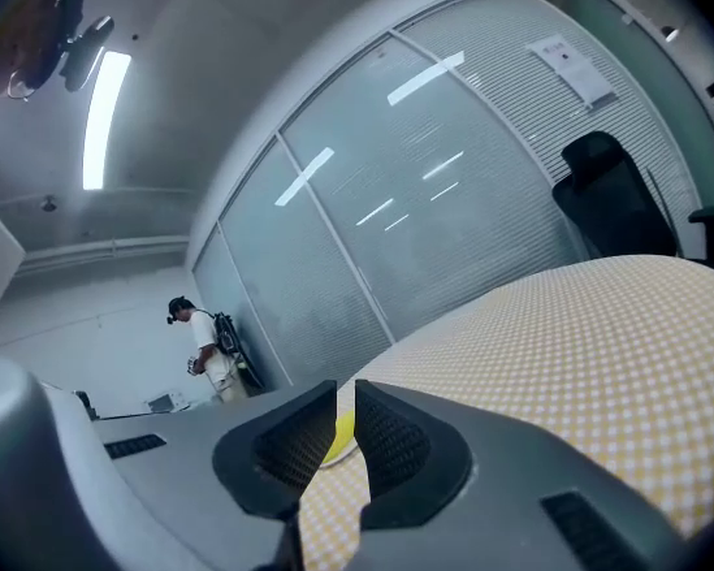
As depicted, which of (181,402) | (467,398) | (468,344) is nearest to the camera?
(467,398)

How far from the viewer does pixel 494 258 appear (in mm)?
806

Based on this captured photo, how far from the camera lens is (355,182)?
1027 mm

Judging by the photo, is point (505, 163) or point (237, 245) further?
point (237, 245)

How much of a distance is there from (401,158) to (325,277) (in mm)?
807

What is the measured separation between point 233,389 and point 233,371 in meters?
0.161

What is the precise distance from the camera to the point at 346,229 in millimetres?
1105

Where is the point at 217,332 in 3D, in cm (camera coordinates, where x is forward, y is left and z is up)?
(149.0, 123.1, -42.0)

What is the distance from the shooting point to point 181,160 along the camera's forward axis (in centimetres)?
150.2

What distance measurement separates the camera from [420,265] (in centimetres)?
96.7

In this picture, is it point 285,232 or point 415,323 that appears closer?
point 415,323

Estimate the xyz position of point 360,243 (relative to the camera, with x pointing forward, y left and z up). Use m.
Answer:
(1.085, -0.023, 0.233)

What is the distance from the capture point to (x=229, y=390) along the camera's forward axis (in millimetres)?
1381

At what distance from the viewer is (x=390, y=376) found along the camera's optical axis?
55.7cm

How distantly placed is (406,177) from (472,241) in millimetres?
447

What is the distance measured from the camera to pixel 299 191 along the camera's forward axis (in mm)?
1193

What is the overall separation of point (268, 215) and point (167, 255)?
204.7cm

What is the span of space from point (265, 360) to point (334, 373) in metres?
0.780

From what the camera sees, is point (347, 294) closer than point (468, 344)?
No

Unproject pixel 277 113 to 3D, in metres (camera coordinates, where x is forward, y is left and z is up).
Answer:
(1.154, 0.590, 1.324)

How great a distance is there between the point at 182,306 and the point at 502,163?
250.0 centimetres

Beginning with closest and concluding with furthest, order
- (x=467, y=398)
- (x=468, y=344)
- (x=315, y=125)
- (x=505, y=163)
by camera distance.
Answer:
(x=467, y=398), (x=468, y=344), (x=505, y=163), (x=315, y=125)

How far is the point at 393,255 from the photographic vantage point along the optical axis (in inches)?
40.09
